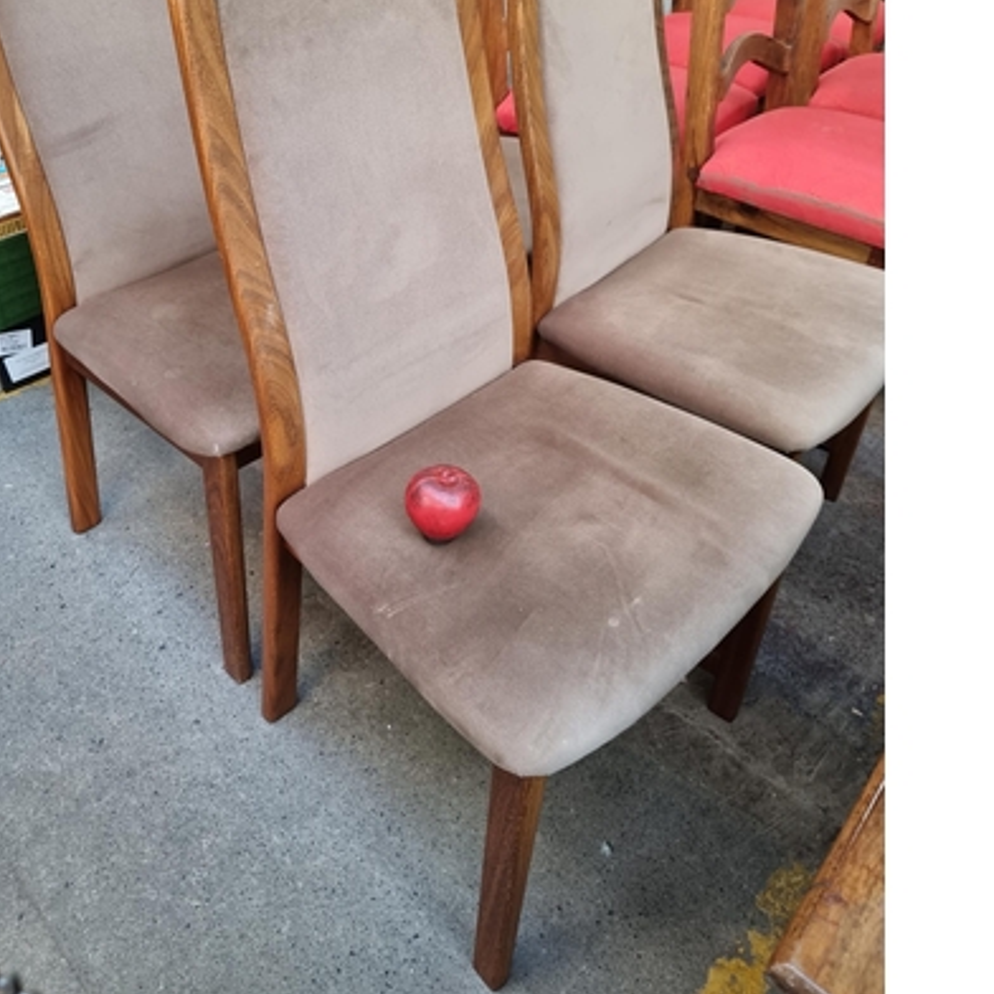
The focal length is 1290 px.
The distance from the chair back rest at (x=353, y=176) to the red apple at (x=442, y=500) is 32.8 cm.
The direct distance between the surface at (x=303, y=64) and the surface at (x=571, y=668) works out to 59.7 cm.
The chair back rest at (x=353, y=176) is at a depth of 125.1 cm.
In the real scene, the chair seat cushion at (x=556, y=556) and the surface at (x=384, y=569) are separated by 16.1 cm, point to point.
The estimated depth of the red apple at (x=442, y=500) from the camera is 118.8 cm.
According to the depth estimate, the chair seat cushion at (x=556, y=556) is 119.5 cm from the camera.
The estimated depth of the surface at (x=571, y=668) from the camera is 110.4 cm.
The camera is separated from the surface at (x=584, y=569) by 118.1 cm.
